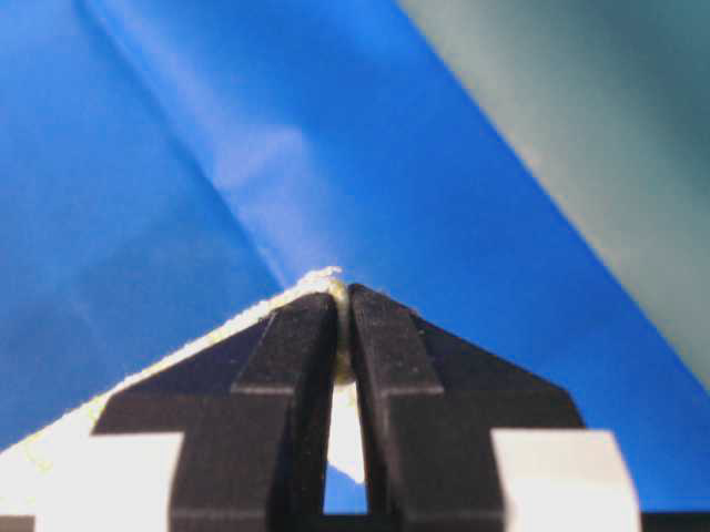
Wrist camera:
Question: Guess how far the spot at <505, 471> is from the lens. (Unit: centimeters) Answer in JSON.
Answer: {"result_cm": 7.2}

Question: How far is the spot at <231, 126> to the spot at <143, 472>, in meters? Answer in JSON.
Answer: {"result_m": 0.277}

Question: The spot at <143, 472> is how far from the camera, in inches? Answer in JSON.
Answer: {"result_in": 2.8}

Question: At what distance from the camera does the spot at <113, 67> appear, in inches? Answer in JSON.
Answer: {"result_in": 13.7}

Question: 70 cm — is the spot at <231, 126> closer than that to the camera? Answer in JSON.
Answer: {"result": true}

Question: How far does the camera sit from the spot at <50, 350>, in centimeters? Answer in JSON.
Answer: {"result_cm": 29.9}

